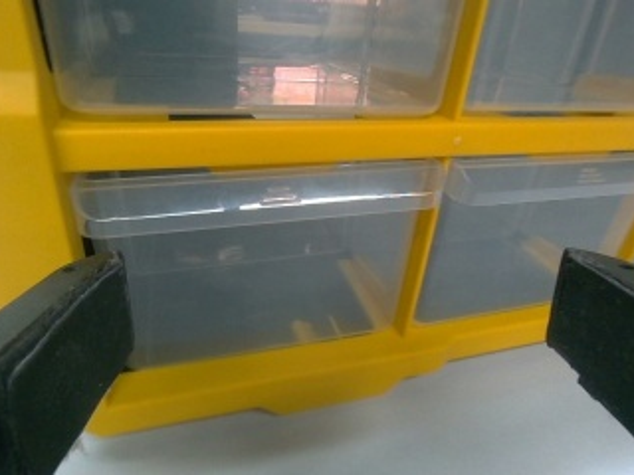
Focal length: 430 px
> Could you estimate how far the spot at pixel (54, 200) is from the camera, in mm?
105
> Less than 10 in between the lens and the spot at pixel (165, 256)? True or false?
true
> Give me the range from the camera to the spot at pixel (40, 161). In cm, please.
10.0
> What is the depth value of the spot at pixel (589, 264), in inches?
3.2
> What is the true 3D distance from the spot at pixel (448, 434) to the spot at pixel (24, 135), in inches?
7.0
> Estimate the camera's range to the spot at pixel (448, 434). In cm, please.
17.6
